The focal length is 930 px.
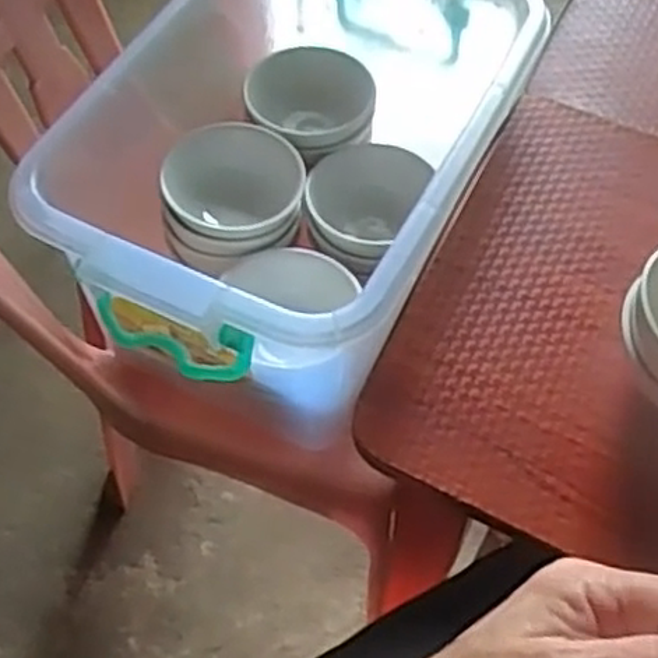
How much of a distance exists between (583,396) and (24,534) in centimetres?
70.6

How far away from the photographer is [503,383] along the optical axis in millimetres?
530

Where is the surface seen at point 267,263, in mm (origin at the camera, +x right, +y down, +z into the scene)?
(-42, -45, 631)

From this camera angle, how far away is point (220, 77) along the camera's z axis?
0.69 metres

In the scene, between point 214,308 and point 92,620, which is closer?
point 214,308

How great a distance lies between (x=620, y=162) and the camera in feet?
1.99

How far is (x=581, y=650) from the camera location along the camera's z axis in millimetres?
280

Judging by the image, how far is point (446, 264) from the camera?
56.6 cm

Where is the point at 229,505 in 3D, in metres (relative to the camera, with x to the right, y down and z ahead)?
(-0.112, 0.197, 1.061)

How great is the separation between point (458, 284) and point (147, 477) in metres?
0.58

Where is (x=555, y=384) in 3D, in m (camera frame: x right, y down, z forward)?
(0.128, 0.031, 0.531)

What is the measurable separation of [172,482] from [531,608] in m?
0.78

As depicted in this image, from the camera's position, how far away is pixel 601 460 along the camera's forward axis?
0.51 m

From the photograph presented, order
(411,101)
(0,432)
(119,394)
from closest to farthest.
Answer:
(119,394) → (411,101) → (0,432)

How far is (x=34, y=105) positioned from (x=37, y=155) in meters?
0.14

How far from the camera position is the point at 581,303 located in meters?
0.56

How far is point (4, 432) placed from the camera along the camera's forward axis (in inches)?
42.43

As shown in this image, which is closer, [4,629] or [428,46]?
[428,46]

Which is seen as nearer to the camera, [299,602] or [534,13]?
[534,13]

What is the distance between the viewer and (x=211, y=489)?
1.07m

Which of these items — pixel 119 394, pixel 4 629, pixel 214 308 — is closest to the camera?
pixel 214 308

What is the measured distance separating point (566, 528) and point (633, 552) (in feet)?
0.11

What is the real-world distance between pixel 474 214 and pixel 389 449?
0.17 m
